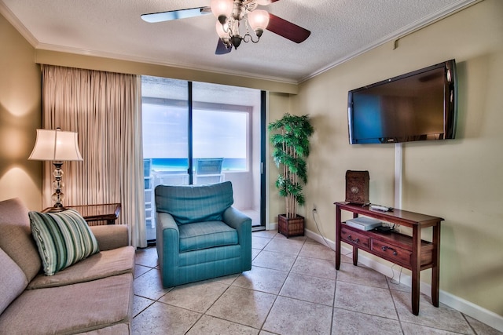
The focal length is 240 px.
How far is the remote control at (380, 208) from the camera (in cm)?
227.1
